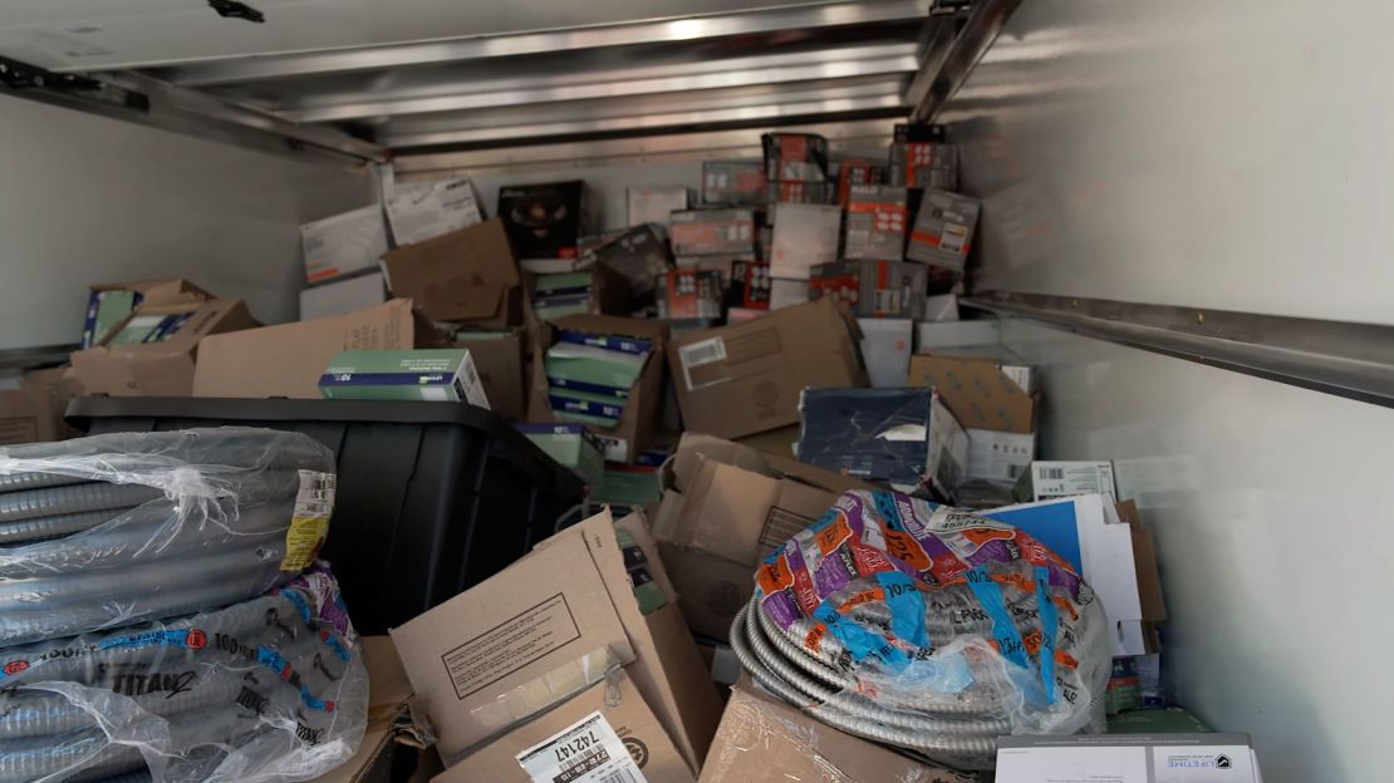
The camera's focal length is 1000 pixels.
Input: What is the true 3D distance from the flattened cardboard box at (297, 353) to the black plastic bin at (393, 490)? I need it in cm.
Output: 53.3 cm
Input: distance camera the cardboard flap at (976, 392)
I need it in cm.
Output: 201.1 cm
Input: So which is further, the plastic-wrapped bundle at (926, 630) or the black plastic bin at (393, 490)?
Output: The black plastic bin
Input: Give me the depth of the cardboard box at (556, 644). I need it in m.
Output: 1.251 m
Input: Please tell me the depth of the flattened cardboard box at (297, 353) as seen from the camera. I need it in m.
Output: 1.849 m
